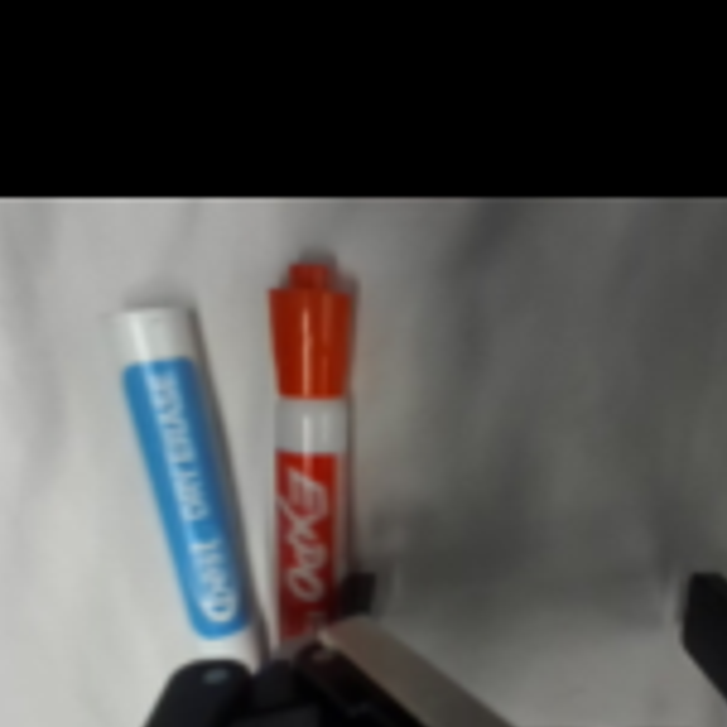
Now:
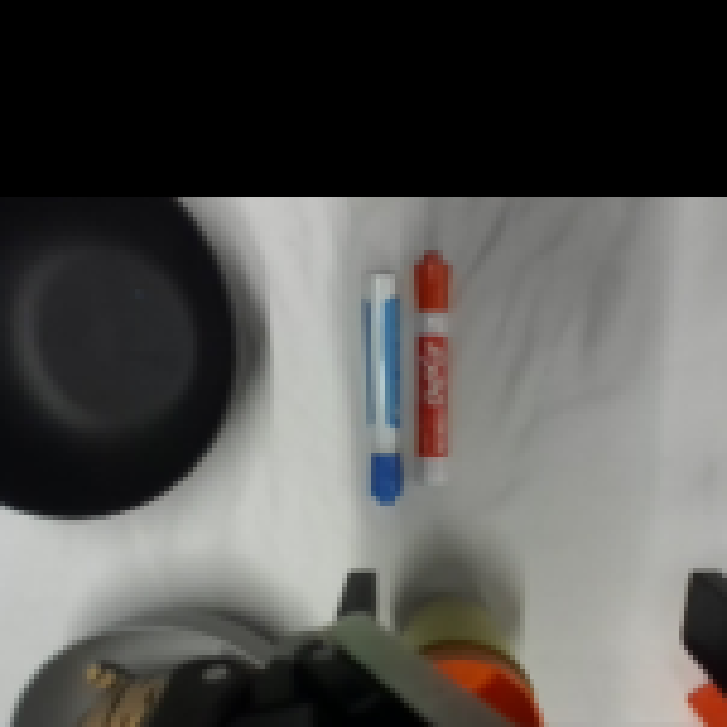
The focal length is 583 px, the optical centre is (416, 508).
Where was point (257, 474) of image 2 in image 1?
out of view
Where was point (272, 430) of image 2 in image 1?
out of view
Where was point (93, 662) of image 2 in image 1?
out of view
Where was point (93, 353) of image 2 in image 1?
out of view
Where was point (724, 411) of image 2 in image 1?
hidden
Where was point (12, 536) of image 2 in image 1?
out of view
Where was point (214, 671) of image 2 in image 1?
on the gripper
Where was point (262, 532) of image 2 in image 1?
out of view
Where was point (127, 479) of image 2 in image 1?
out of view
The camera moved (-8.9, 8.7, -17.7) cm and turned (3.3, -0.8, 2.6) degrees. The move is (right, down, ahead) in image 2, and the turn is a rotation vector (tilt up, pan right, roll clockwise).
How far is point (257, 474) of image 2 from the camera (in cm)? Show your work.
Match in image 1: out of view, so can't triangulate
Estimated depth ≈ 33.6 cm
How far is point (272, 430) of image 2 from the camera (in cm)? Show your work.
Match in image 1: out of view, so can't triangulate
Estimated depth ≈ 33.0 cm
